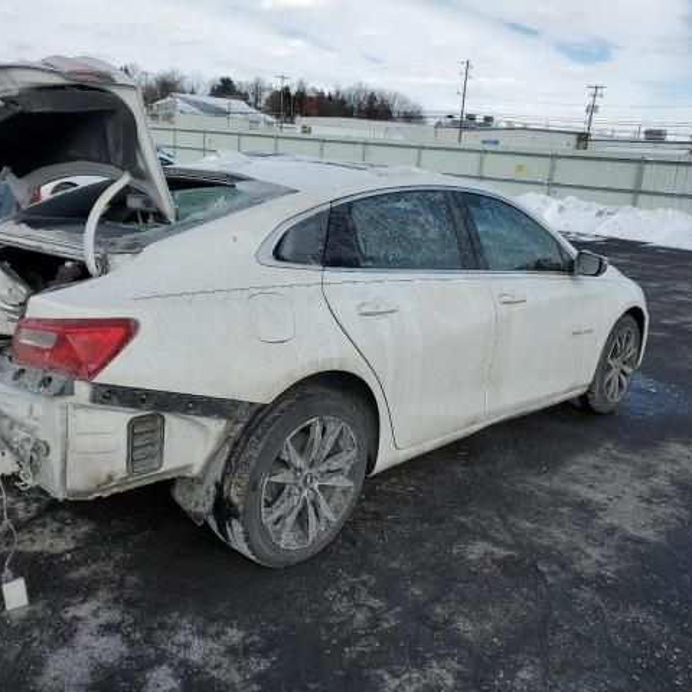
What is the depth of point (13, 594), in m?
2.748
